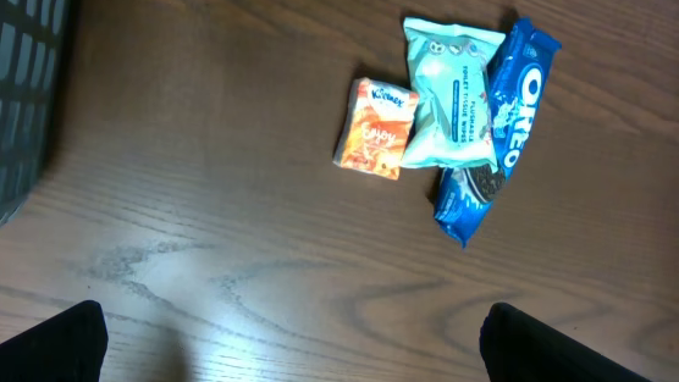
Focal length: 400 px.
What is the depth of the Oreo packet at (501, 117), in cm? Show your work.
Actual size ~ 18.7 cm
Endpoints: (450, 234), (540, 30)
Apparent size = sqrt((540 - 450)**2 + (234 - 30)**2) = 223 px
Distance from the camera = focal length * actual size / apparent size = 400 * 18.7 / 223 = 33.5 cm
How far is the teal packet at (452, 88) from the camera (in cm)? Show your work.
Actual size ~ 11.7 cm
Endpoints: (450, 166), (454, 25)
Apparent size = sqrt((454 - 450)**2 + (166 - 25)**2) = 141 px
Distance from the camera = focal length * actual size / apparent size = 400 * 11.7 / 141 = 33.2 cm
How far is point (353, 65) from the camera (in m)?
0.334
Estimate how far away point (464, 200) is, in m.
0.334
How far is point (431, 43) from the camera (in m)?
0.313
